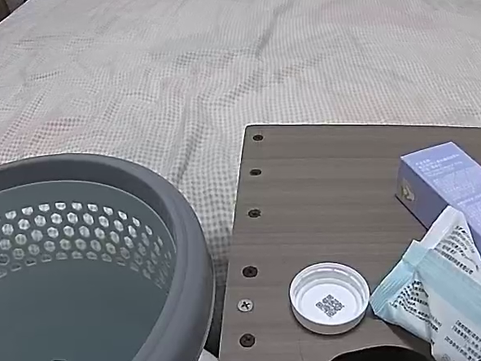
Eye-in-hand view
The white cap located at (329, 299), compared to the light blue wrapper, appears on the left side in the image.
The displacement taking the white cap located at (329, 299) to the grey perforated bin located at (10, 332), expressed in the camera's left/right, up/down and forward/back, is 10 inches left, 2 inches down and 5 inches forward.
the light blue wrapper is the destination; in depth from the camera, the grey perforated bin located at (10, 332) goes closer
